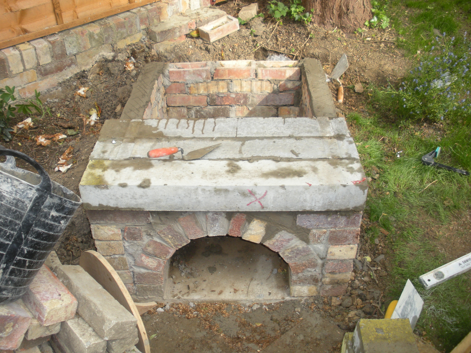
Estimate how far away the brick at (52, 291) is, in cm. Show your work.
Edge pixels: (35, 276), (72, 318)
Physical span: about 18.9 cm
Span in the image = sqrt((72 - 35)^2 + (318 - 276)^2) = 56 px
Focal length: about 490 px
Distance from the camera = focal length * physical span / span in the image = 490 * 18.9 / 56 = 165.4 cm
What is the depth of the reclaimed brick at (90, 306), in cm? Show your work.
Edge pixels: (56, 267), (131, 337)
Physical span: about 30.5 cm
Span in the image = sqrt((131 - 56)^2 + (337 - 267)^2) = 103 px
Distance from the camera = focal length * physical span / span in the image = 490 * 30.5 / 103 = 145.1 cm
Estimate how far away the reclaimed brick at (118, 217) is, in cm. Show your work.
Edge pixels: (87, 216), (150, 217)
Physical span: about 21.8 cm
Span in the image = sqrt((150 - 87)^2 + (217 - 216)^2) = 63 px
Distance from the camera = focal length * physical span / span in the image = 490 * 21.8 / 63 = 169.6 cm
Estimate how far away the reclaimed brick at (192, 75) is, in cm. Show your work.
Edge pixels: (169, 76), (210, 74)
Physical span: about 21.5 cm
Span in the image = sqrt((210 - 169)^2 + (76 - 74)^2) = 41 px
Distance from the camera = focal length * physical span / span in the image = 490 * 21.5 / 41 = 257.0 cm
